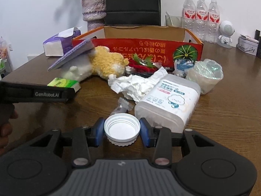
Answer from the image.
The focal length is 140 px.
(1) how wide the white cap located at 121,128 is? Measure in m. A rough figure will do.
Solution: It measures about 0.03 m.
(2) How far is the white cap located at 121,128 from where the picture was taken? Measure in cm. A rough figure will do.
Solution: It's about 12 cm away.
